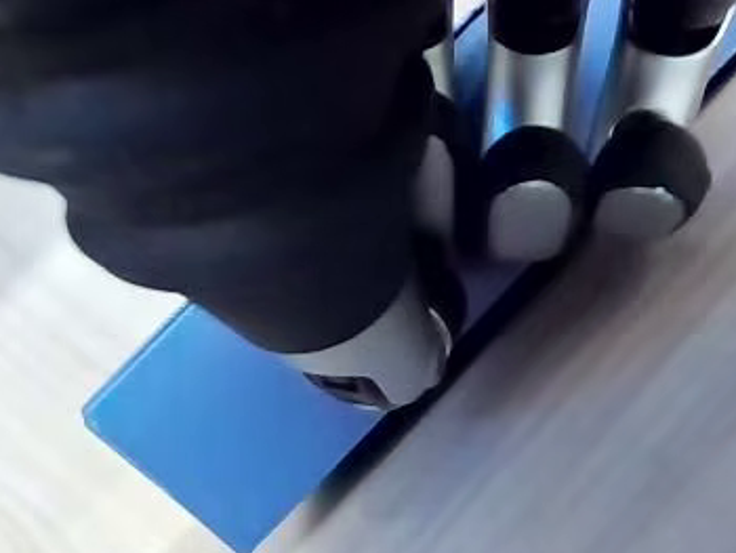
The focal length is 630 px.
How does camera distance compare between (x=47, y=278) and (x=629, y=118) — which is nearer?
(x=629, y=118)

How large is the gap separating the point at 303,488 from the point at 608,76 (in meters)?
0.101

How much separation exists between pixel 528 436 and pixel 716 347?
0.034 metres

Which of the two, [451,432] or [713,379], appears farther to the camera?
[451,432]

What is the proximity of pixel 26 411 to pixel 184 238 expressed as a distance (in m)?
0.302

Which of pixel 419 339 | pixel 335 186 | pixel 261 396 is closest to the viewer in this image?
pixel 335 186

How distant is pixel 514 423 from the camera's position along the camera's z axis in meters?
0.108

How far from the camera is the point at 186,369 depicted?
0.401 feet

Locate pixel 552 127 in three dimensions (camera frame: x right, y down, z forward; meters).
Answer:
(0.034, -0.027, 0.115)

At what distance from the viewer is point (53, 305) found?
1.045ft

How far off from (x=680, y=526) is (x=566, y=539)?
1.7 centimetres

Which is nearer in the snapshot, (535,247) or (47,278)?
(535,247)

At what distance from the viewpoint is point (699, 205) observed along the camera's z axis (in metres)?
0.103

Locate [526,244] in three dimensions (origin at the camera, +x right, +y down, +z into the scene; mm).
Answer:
(29, -6, 112)

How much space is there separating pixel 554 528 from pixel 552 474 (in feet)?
0.034

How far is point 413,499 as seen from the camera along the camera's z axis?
0.117 m

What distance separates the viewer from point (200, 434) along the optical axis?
12.4 cm

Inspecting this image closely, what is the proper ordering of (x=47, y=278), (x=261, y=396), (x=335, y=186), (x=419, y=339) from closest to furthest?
(x=335, y=186) → (x=419, y=339) → (x=261, y=396) → (x=47, y=278)

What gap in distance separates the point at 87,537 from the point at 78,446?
48 millimetres

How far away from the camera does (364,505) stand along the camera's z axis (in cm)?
13.3

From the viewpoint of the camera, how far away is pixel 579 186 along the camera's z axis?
0.356 feet

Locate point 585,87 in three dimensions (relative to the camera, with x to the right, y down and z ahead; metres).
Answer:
(0.046, -0.040, 0.133)

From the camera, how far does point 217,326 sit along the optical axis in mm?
121
